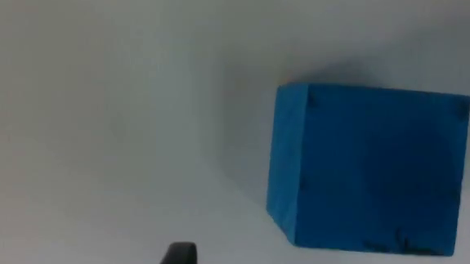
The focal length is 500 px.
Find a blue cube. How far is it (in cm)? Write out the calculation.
Position in the image: (367, 160)
Edge pixels: (360, 250), (373, 88)
Apparent span = sqrt((373 - 360)**2 + (250 - 88)**2) = 163 px
Physical span ~ 4.8 cm
Depth = focal length * physical span / apparent span = 500 * 4.8 / 163 = 14.7 cm
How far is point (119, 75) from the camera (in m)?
0.19
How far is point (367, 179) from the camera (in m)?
0.15
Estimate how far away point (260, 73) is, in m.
0.19
